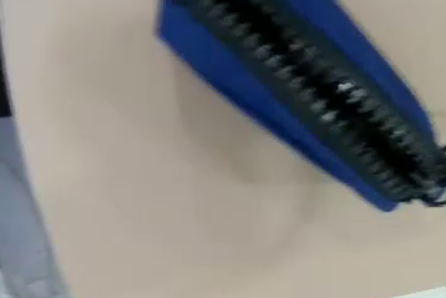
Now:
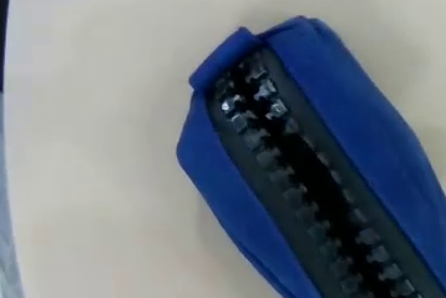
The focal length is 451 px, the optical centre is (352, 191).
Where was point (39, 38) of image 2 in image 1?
[32, 16]
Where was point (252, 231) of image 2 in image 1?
[229, 71]
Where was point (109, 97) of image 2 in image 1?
[99, 43]
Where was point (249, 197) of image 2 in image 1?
[222, 47]
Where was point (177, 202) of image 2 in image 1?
[169, 108]
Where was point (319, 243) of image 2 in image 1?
[277, 66]
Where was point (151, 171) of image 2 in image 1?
[144, 90]
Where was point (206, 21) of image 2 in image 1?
out of view
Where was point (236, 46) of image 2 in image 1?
out of view
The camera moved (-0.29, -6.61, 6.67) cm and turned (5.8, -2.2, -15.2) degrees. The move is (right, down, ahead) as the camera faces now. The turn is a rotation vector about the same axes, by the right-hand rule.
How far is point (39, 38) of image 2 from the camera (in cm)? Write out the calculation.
Match in image 1: (32, 16)
Lens distortion: too large to triangulate
Estimated depth ~ 20.5 cm
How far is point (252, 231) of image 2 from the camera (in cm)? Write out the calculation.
Match in image 1: (229, 71)
Lens distortion: too large to triangulate
Estimated depth ~ 15.9 cm
